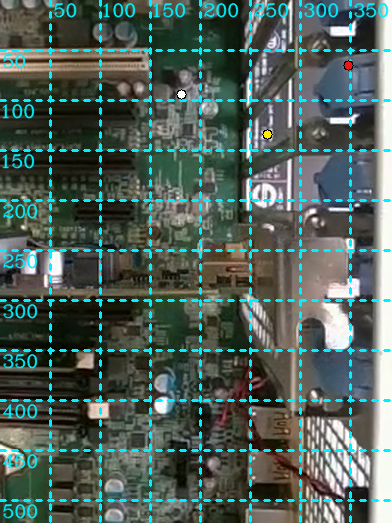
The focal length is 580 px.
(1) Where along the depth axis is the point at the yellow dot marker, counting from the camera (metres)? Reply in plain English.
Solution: The point at the yellow dot marker has a depth from the camera of 0.180 m.
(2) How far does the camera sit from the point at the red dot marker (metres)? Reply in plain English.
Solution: The distance from the camera to the point at the red dot marker is 0.122 m.
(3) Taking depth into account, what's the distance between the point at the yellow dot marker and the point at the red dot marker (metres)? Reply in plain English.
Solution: Measured point to point, the point at the yellow dot marker and the point at the red dot marker are 0.059 m apart.
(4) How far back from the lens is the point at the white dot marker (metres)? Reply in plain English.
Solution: The point at the white dot marker sits 0.241 m from the camera.
